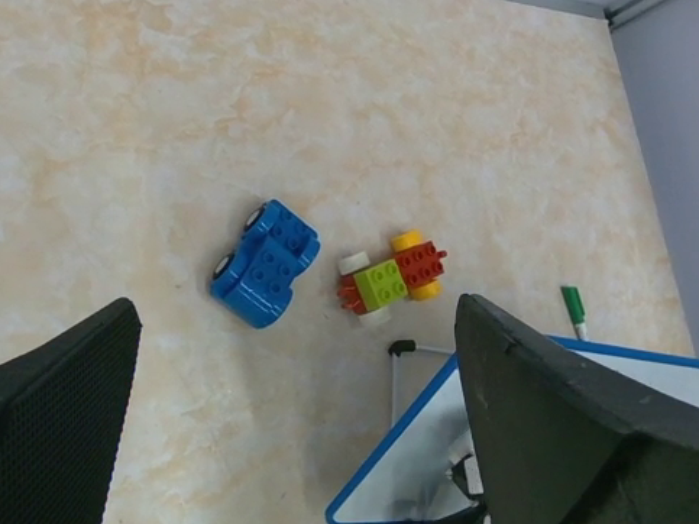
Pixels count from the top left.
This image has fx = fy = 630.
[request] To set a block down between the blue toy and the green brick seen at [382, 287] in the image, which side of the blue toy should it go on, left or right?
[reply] Right.
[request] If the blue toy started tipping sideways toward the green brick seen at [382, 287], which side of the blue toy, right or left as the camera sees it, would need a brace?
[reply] Right.
